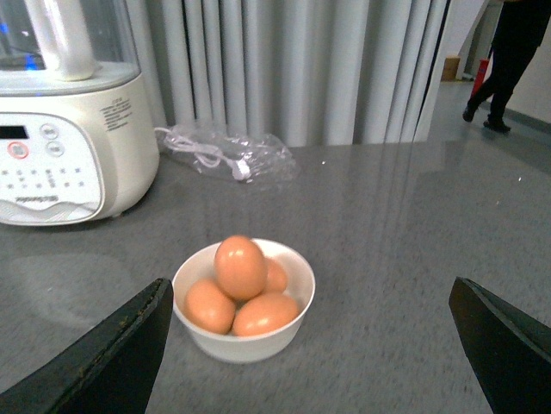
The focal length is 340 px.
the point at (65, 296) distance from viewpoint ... 330 mm
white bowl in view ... 1
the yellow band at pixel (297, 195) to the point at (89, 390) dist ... not in view
